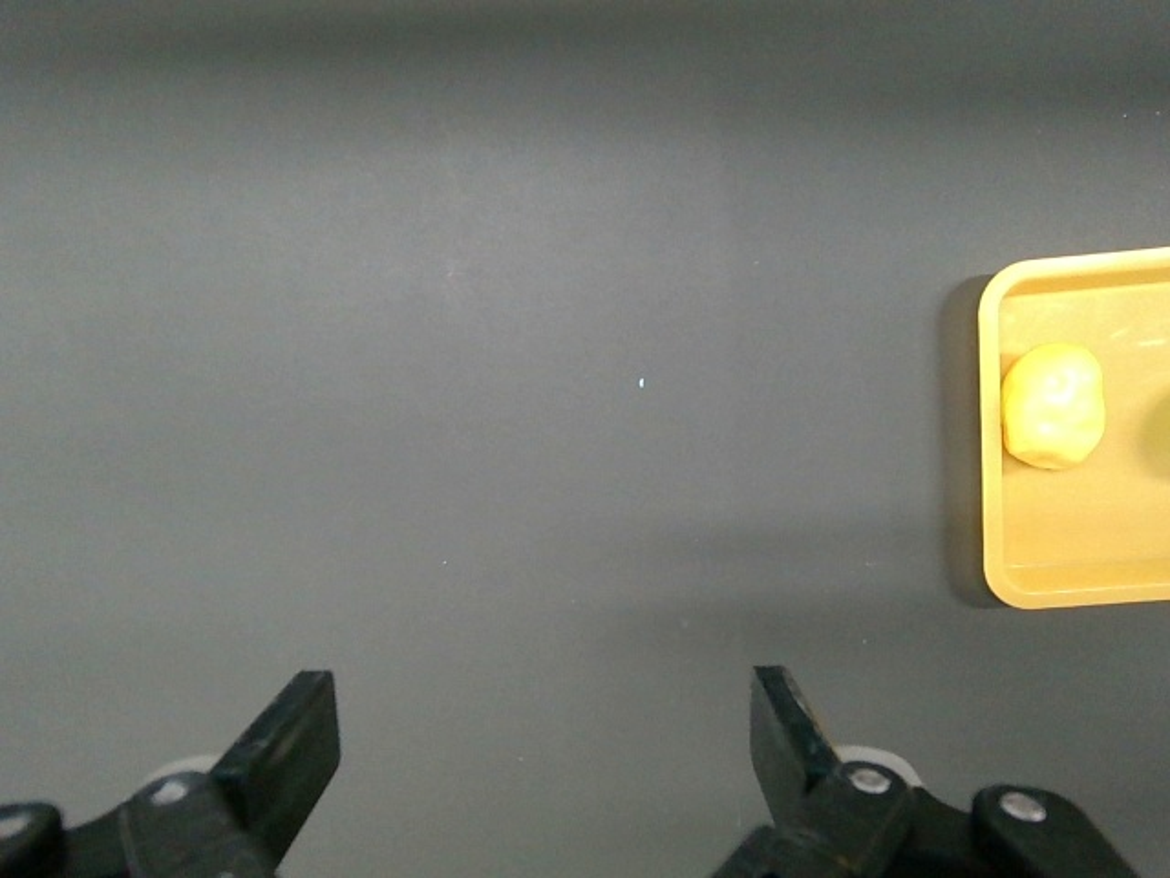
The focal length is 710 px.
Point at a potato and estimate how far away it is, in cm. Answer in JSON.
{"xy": [1052, 406], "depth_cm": 49.7}
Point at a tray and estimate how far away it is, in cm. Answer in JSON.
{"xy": [999, 549], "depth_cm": 53.4}
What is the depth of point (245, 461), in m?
0.57
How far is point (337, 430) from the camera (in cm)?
56.9
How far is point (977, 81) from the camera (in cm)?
51.9
